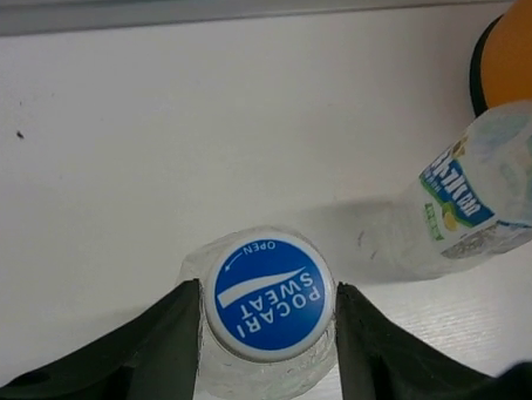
the blue label seen at (271, 290) width estimate - 3 cm
the blue label seen at (271, 290) camera distance - 13 cm
